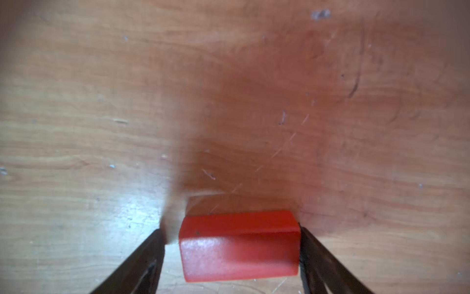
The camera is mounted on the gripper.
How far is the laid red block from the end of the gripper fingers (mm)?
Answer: 10 mm
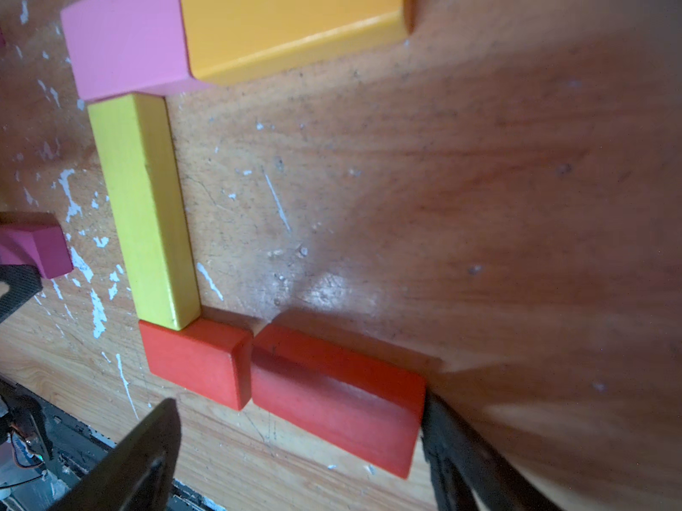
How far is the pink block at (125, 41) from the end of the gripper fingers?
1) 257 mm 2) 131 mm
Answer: 2
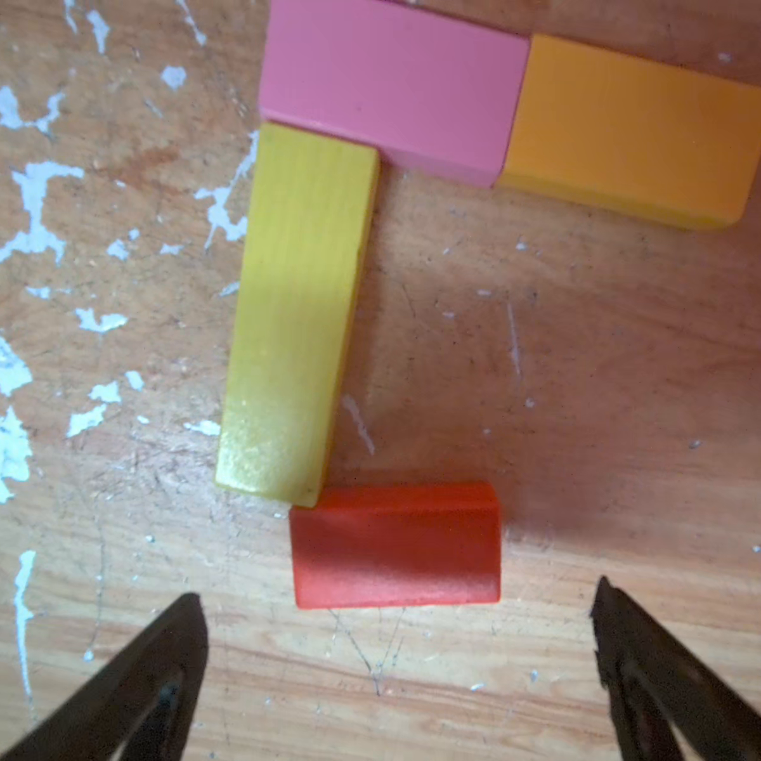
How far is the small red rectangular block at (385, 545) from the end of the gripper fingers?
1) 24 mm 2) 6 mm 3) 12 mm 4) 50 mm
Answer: 1
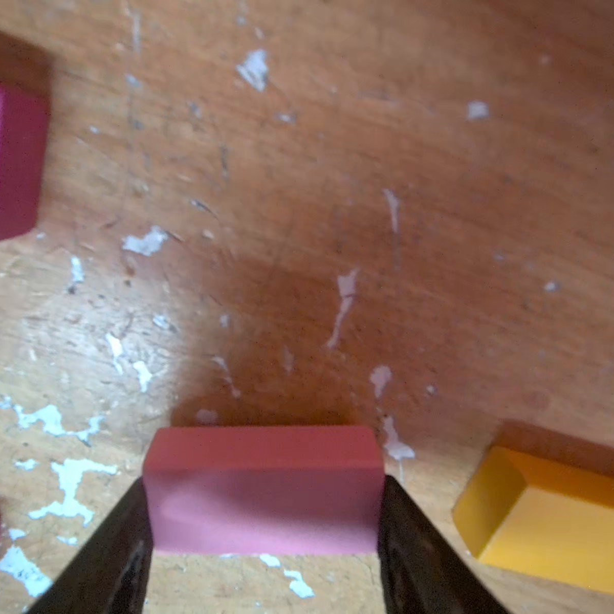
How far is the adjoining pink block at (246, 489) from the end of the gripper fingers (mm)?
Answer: 12 mm
